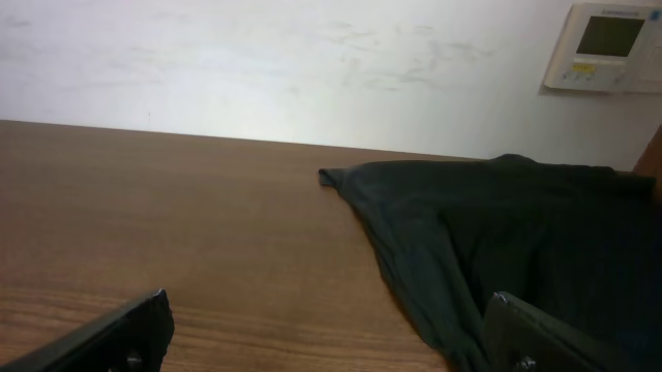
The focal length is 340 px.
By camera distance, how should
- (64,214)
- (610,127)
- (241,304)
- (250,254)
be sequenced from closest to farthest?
(241,304)
(250,254)
(64,214)
(610,127)

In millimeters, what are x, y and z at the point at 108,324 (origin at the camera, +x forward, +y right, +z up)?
(69, -46, -29)

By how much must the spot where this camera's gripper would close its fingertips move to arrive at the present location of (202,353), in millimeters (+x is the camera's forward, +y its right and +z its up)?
(165, -98, -97)

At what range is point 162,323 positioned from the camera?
0.09 metres

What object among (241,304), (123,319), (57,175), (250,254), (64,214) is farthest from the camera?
(57,175)

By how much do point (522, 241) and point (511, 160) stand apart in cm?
27.5

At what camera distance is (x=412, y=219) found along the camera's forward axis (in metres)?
0.43

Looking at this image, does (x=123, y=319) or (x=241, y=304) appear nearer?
(x=123, y=319)

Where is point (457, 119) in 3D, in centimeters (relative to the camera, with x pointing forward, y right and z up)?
(60.4, 23.4, 11.8)

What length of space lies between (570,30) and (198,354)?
26.00 inches

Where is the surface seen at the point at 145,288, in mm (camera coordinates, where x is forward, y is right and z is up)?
(312, -171, -98)

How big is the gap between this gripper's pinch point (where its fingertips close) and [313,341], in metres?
0.20

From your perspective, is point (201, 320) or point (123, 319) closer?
point (123, 319)

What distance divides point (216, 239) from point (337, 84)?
1.115ft

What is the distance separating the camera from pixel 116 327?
71 mm

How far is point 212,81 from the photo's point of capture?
22.96 inches

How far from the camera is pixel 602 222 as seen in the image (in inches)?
17.47

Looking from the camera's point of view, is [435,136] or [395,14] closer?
[395,14]

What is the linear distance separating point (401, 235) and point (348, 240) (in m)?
0.06

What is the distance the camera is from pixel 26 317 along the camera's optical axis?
0.28 metres

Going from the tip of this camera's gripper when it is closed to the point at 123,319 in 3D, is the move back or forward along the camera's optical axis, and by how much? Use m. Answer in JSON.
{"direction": "back", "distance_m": 0.021}

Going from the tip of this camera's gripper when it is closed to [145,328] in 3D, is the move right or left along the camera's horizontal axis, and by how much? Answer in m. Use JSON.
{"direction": "left", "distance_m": 0.045}

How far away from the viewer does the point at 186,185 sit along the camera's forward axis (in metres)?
0.48

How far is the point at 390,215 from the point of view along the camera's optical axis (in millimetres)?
430

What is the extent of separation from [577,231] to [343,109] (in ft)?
1.28

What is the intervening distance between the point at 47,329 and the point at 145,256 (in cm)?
9.7

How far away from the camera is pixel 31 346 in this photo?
25.6cm
